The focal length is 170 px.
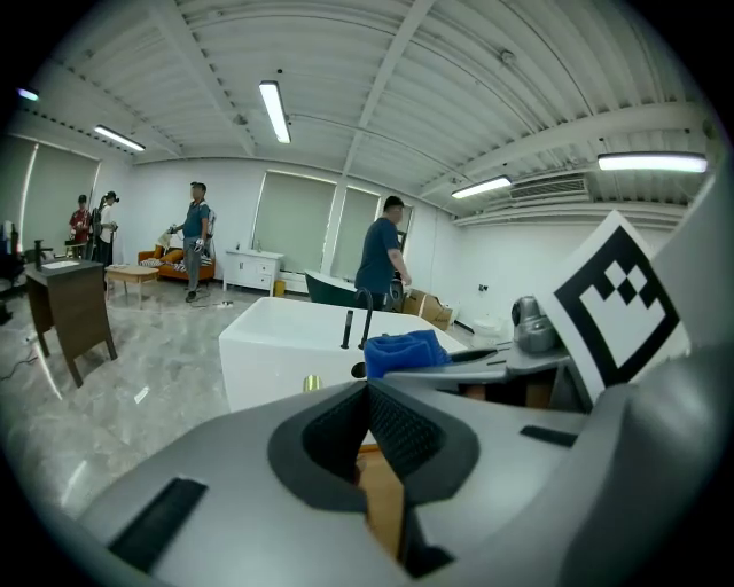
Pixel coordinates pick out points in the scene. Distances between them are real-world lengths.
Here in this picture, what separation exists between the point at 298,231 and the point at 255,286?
1448mm

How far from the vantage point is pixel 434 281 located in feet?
14.305

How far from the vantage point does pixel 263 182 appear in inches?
113.95

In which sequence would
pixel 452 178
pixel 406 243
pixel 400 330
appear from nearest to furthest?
1. pixel 400 330
2. pixel 452 178
3. pixel 406 243

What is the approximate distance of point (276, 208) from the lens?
3175mm

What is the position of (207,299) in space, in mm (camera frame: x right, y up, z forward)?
(-2477, -73, 2164)

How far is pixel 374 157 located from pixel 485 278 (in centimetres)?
342.7

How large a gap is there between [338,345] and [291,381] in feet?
0.970

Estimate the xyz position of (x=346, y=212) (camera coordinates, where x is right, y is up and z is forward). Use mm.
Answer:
(-410, 1847, 3652)

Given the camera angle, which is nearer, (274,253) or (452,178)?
(452,178)

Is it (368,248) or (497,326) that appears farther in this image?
(497,326)

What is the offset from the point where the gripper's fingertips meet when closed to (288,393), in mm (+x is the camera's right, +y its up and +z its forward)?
(-401, -453, 667)

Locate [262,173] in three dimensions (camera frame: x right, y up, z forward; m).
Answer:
(-2.111, 2.492, 2.814)

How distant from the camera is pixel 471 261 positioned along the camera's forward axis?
3891mm

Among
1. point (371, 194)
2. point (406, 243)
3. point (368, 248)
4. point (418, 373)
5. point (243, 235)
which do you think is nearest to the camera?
point (418, 373)

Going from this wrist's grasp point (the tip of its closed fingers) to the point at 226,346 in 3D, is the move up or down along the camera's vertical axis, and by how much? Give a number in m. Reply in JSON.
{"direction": "down", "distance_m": 0.181}

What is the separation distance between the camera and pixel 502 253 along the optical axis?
10.158 feet

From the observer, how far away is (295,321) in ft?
3.283

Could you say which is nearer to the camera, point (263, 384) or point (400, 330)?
point (263, 384)

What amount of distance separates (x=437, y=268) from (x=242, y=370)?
177.31 inches

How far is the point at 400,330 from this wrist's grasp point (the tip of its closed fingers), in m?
1.181

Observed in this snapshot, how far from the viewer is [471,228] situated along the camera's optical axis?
394.0 cm

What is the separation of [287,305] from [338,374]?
697mm

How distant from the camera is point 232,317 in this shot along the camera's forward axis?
193.2 cm

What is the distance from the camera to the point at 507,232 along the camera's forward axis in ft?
9.852

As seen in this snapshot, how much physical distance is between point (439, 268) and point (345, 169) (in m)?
3.249

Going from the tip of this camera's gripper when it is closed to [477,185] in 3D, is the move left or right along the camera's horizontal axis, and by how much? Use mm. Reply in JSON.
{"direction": "right", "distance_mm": 1753}
